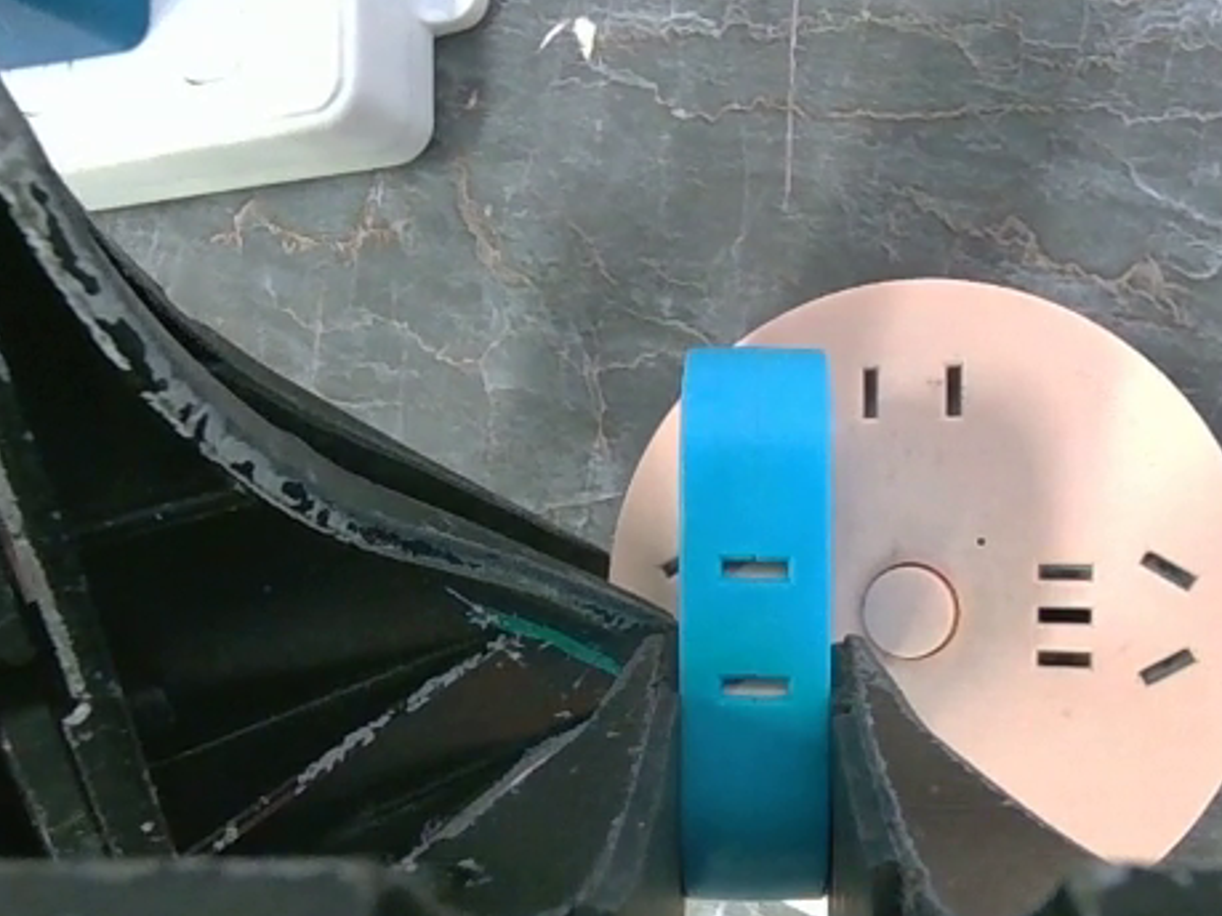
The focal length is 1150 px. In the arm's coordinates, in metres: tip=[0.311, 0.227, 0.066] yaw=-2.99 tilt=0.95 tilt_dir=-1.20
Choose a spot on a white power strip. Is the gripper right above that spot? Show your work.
White power strip: pixel (272, 86)
Going straight down, the gripper lands at: (859, 632)
Offset right in the image ≈ -0.101 m
Offset up in the image ≈ 0.098 m
Image right, in the arm's axes = (cos(yaw), sin(yaw)) = (cos(-2.99), sin(-2.99)) = (-0.989, -0.151)
Image up, in the arm's axes = (-sin(yaw), cos(yaw)) = (0.151, -0.989)
Move = offset right × image right + offset up × image up = -0.101 × (-0.989, -0.151) + 0.098 × (0.151, -0.989) = (0.115, -0.082) m
Goal = tip + move = (0.311, 0.227) + (0.115, -0.082) = (0.426, 0.145) m
Distance to move = √(0.115² + (-0.082)²) = 0.141 m
Lined up (within 0.02 m)? 0.141 ≥ 0.02, so no
